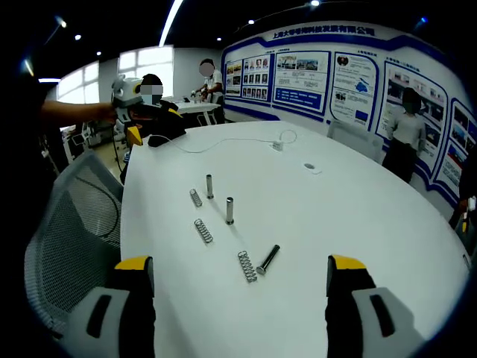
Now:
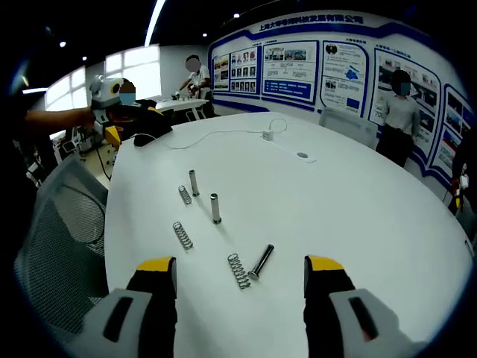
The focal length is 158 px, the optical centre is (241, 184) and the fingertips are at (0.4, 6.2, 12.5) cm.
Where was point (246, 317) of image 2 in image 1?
[251, 307]
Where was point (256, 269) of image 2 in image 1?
[263, 265]
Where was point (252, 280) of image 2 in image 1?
[259, 275]
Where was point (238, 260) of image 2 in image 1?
[247, 257]
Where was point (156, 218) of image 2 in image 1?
[171, 216]
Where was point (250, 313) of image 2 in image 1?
[255, 304]
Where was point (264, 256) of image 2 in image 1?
[270, 255]
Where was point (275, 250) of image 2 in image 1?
[281, 250]
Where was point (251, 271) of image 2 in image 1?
[259, 267]
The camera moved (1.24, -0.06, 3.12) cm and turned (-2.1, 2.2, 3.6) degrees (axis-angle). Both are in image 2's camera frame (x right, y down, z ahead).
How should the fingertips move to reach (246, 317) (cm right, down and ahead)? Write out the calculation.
Same point in image 1: (251, 307)
Lens distortion: too large to triangulate
Depth ~ 14.0 cm
Right of the camera ~ 0.6 cm
Down from the camera ~ 15.9 cm
Offset = (right, down, depth) - fingertips = (0.6, 15.9, 14.0) - (0.4, 6.2, 12.5) = (0.2, 9.7, 1.5) cm
Between the fingers? no
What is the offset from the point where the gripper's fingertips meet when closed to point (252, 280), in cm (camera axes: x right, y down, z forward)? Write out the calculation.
Same point in image 1: (259, 275)
Lens distortion: significant, but it mostly cancels in the depth
With the camera's turn undone = (259, 275) rotated by (2.1, -2.2, -3.6) degrees = (258, 266)
Shift in y = 266 - 280 = -14 px
Pixels from centre = 266 - 184 = 82 px
Depth = (focal length * move down - pixels from centre * move ahead) / shift = (158 * (-0.06) - 82 * 3.12) / (-14) = (-9.48 - 255.84) / (-14) = -265.32 / (-14) = 19.0 cm
Right of the camera ~ 1.5 cm
Down from the camera ~ 13.4 cm
Offset = (right, down, depth) - fingertips = (1.5, 13.4, 19.0) - (0.4, 6.2, 12.5) = (1.1, 7.2, 6.5) cm
Between the fingers? no
